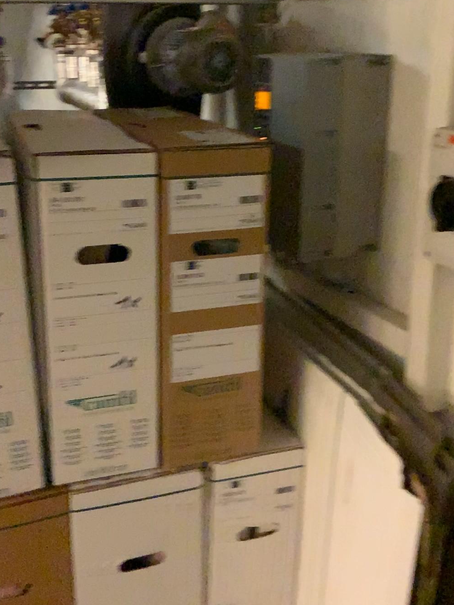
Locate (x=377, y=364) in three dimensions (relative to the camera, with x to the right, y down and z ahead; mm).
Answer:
(318, 131, 1563)

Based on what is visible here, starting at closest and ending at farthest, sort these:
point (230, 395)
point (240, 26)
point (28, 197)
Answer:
1. point (28, 197)
2. point (230, 395)
3. point (240, 26)

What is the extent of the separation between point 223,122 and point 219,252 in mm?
530

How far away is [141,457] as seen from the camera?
4.64 feet

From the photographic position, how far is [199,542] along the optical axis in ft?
5.01

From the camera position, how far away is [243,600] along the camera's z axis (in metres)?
1.61

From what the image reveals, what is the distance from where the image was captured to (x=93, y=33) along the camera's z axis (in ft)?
9.32

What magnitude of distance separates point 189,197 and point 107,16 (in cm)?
190

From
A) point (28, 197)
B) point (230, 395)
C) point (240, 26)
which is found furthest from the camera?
point (240, 26)

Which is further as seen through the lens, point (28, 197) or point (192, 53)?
point (192, 53)

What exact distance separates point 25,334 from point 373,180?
75 cm

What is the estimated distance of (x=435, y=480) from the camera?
1.19 metres

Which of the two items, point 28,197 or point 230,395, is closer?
point 28,197

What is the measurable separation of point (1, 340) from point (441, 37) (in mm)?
921

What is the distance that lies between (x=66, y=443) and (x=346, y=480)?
51 cm

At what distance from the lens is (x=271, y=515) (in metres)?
1.54

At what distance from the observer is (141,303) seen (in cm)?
130

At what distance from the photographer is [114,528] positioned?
1438 mm

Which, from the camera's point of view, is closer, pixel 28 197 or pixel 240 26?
pixel 28 197

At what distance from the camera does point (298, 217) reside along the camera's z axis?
1.54 m

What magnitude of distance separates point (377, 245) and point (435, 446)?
0.45 meters

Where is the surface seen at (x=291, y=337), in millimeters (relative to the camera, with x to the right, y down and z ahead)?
(139, 74, 1575)

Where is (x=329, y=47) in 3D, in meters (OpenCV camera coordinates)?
(0.23, -0.58, 1.62)
